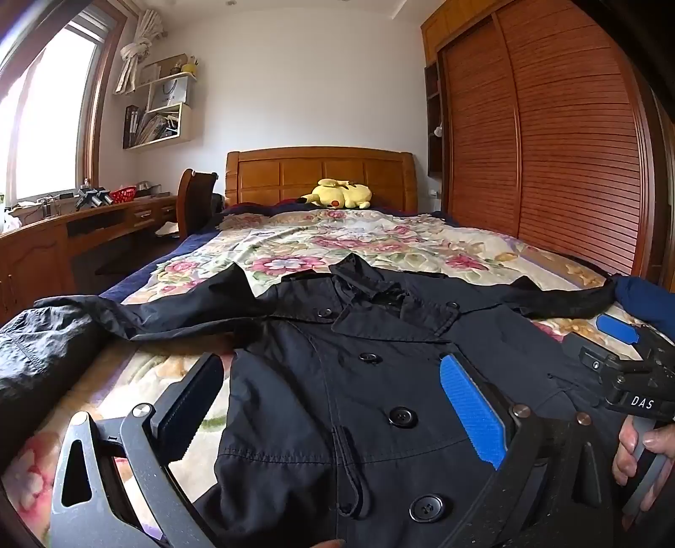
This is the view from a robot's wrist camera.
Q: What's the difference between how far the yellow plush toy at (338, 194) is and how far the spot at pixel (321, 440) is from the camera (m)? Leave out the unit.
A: 1.39
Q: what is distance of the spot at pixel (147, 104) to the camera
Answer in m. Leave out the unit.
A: 1.24
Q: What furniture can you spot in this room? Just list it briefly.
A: Bed, desk, chair, wall shelves, wardrobe
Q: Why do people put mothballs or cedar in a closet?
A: To keep moths off clothes
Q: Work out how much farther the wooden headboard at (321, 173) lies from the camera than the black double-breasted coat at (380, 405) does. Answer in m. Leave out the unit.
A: 1.50
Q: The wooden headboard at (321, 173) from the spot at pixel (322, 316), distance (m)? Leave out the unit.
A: 1.57
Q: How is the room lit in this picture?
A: Bright daylight comes in through the window on the left.
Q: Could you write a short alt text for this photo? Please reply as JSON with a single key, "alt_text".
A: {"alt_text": "A dark buttoned coat spread out on a bed with a flowery cover, with black grippers in the foreground"}
